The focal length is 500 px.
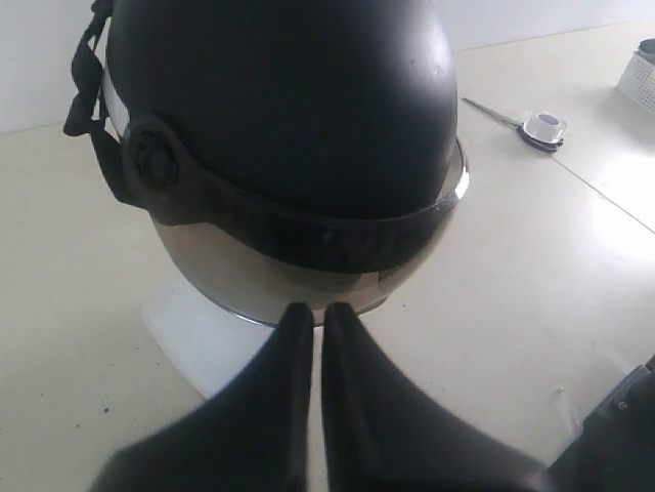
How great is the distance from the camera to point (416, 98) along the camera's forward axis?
26.0cm

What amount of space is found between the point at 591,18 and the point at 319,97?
5.237 ft

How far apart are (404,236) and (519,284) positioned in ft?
1.559

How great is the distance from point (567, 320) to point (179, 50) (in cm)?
60.1

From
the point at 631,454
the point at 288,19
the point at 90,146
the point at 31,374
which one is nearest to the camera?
the point at 288,19

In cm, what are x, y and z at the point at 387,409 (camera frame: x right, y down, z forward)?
(0.9, 2.6, 7.1)

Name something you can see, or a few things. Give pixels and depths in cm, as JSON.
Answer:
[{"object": "helmet", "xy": [287, 101], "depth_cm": 24.1}, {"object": "white basket", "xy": [641, 75], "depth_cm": 119.8}]

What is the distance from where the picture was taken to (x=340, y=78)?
243 mm

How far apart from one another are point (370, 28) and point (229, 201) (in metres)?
0.110

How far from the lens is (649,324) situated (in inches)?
26.79

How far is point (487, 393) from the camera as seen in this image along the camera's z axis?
560mm

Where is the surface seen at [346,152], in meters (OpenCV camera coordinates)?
(0.010, -0.035, 0.249)

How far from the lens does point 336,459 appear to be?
8.2cm

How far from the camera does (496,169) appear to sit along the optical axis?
2.880 feet

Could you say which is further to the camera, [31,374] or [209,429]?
[31,374]

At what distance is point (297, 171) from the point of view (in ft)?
0.813

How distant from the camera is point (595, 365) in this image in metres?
0.616

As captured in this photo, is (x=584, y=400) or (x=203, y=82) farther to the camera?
(x=584, y=400)
